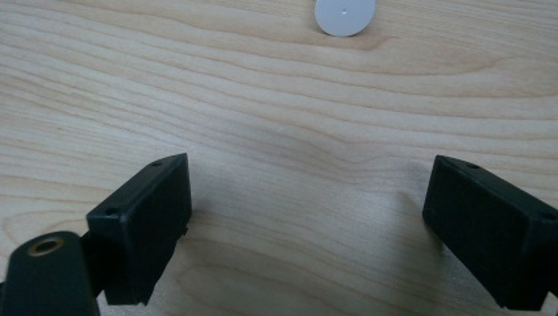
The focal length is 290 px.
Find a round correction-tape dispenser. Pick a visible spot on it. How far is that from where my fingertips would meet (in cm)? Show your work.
Where the fingertips would meet: pixel (301, 174), depth ≈ 11.2 cm
Round correction-tape dispenser: pixel (344, 16), depth ≈ 13.3 cm
Ahead = object depth - fingertip depth = 13.3 - 11.2 = 2.1 cm
Right of the fingertips ≈ 2.2 cm
Down from the fingertips ≈ -7.3 cm
Straight-line distance = sqrt(ahead^2 + right^2 + down^2) = sqrt(2.1^2 + 2.2^2 + (-7.3)^2) = 7.9 cm
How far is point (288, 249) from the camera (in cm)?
10.1
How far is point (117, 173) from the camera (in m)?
0.111
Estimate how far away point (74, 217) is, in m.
0.103
